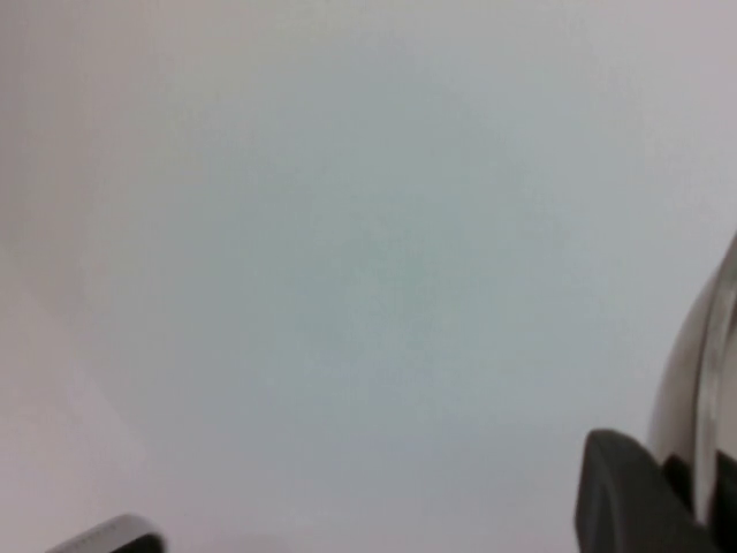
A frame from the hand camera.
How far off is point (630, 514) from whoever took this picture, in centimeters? 8.7 centimeters.
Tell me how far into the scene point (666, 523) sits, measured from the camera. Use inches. 3.3 inches.
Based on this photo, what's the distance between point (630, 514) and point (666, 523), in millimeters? 4 millimeters.
